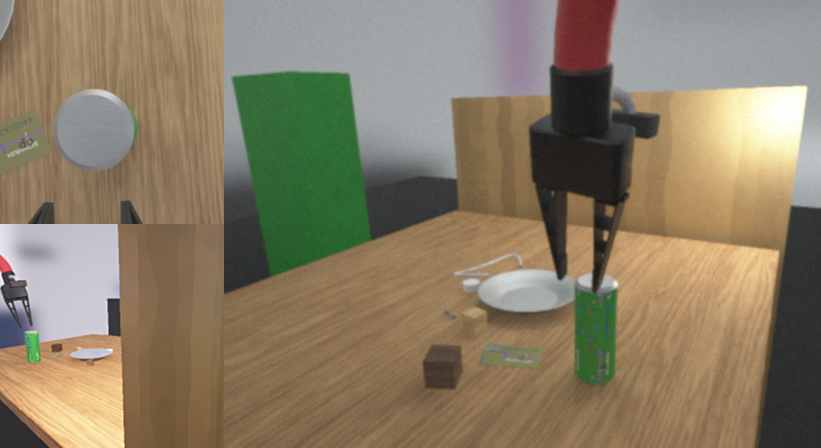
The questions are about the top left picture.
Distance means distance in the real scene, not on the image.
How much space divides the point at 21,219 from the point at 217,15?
1.018ft

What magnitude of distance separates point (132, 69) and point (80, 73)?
2.32 inches

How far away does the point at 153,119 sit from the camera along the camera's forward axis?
307mm

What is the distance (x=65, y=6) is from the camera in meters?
0.324

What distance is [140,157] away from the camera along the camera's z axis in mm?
307

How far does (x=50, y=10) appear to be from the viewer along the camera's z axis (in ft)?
1.067

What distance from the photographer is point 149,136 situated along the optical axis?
0.307m

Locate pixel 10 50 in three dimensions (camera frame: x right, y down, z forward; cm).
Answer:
(-11.8, -7.2, 32.9)

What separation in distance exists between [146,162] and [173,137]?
0.040 metres

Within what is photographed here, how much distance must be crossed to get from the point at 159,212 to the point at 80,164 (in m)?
0.160

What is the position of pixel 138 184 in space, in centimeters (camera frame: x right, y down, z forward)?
(2.9, 7.8, 30.6)

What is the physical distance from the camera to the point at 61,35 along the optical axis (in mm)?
323

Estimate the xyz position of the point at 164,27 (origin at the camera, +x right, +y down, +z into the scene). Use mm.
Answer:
(57, -92, 310)

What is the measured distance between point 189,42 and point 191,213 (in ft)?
0.598

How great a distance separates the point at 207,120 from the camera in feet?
0.987

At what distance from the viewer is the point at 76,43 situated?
1.051 ft

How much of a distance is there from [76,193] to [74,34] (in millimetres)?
178

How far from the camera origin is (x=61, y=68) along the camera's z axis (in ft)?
1.053
